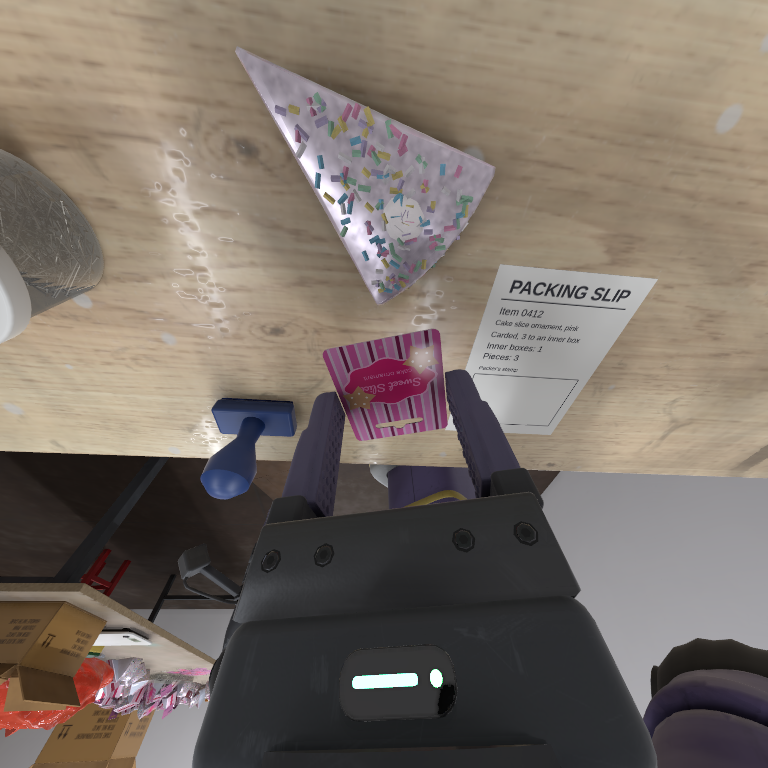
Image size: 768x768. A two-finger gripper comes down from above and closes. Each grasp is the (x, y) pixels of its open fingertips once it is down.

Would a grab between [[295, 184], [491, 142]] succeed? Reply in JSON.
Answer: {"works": true}

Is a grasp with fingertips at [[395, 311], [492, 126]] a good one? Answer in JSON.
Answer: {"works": true}

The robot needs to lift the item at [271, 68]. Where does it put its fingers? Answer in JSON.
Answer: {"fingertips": [[315, 230], [490, 116]]}

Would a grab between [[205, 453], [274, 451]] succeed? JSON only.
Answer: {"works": true}

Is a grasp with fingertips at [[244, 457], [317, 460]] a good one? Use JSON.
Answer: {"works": false, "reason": "finger_hits_object"}

